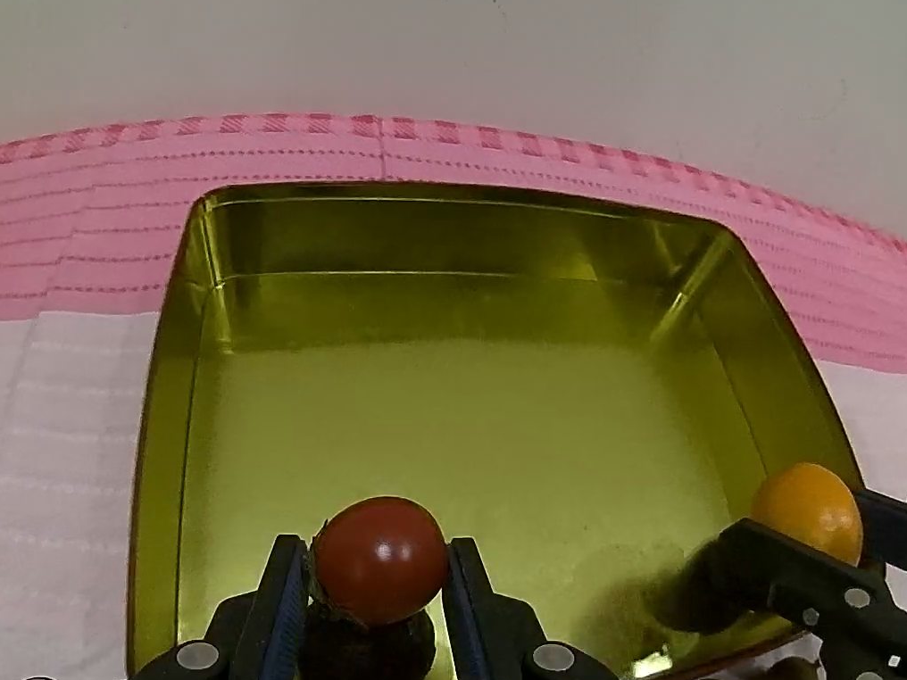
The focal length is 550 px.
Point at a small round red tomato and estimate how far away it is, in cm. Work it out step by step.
Location: (381, 555)
Opposite edges: (322, 592), (439, 528)
Size in pixels = sqrt((439 - 322)^2 + (592 - 528)^2) = 133 px
Physical size ≈ 2.7 cm
Distance = focal length * physical size / size in pixels = 550 * 2.7 / 133 = 11.2 cm
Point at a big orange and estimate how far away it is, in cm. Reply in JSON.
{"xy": [803, 503], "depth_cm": 12.1}
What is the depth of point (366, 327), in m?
0.217
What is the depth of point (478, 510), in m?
0.181
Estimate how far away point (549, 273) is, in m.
0.237
